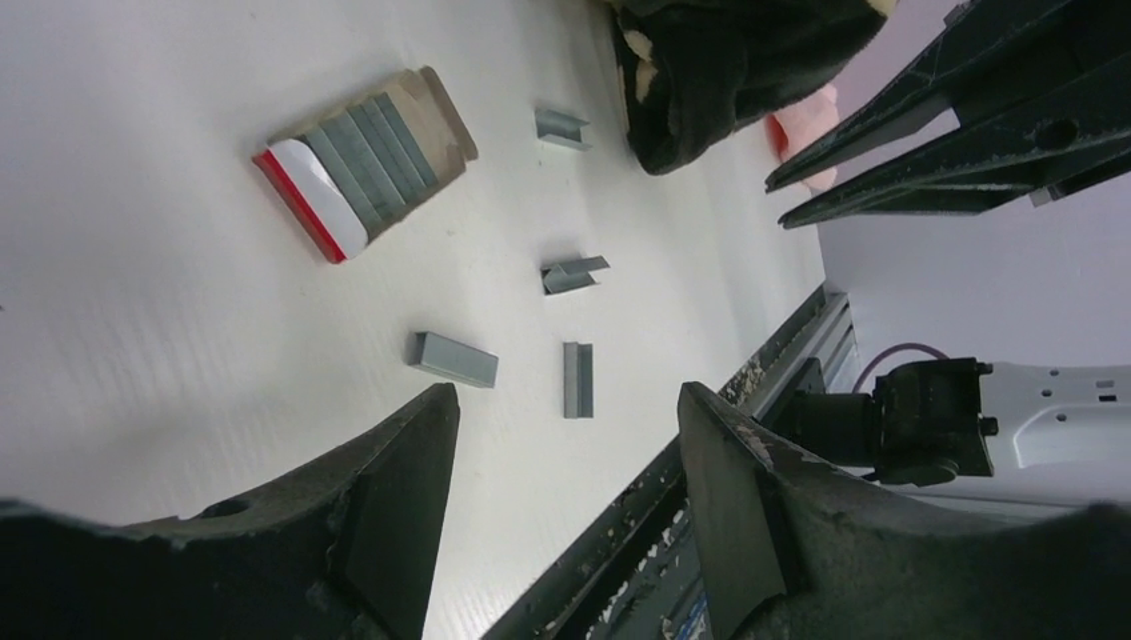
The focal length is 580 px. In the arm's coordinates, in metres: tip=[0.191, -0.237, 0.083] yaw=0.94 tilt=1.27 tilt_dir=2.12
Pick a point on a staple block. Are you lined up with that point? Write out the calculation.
Staple block: at (446, 356)
Going straight down, the gripper lands at: (391, 405)
Offset right in the image ≈ 0.018 m
Offset up in the image ≈ 0.018 m
Image right, in the arm's axes = (cos(yaw), sin(yaw)) = (cos(0.94), sin(0.94)) = (0.590, 0.808)
Image up, in the arm's axes = (-sin(yaw), cos(yaw)) = (-0.808, 0.590)
Move = offset right * image right + offset up * image up = 0.018 * (0.590, 0.808) + 0.018 * (-0.808, 0.590) = (-0.004, 0.025) m
Goal = tip + move = (0.191, -0.237) + (-0.004, 0.025) = (0.187, -0.212) m
Distance to move = sqrt((-0.004)^2 + 0.025^2) = 0.025 m
Lined up (within 0.02 m)? 0.025 >= 0.02, so no
